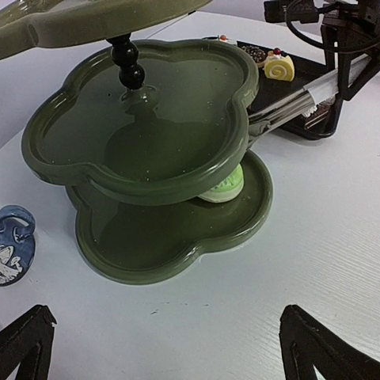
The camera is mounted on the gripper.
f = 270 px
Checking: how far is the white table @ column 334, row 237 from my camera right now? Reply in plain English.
The white table @ column 334, row 237 lies at roughly 28.7 centimeters from the camera.
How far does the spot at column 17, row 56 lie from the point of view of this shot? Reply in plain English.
The spot at column 17, row 56 appears at a camera distance of 39.1 centimeters.
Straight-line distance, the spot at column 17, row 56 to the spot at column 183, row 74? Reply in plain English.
The vector from the spot at column 17, row 56 to the spot at column 183, row 74 has a length of 37.0 centimeters.
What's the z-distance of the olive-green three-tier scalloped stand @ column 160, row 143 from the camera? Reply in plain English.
The distance from the camera to the olive-green three-tier scalloped stand @ column 160, row 143 is 20.9 centimeters.
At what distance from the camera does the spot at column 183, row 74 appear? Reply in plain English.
In this image, the depth of the spot at column 183, row 74 is roughly 26.1 centimeters.
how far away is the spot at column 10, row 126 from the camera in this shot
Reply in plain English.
The z-distance from the camera to the spot at column 10, row 126 is 44.8 centimeters.
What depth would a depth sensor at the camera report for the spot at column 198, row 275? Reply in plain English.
The spot at column 198, row 275 lies at roughly 27.7 centimeters from the camera.
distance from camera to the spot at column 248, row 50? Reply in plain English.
The spot at column 248, row 50 lies at roughly 51.5 centimeters from the camera.
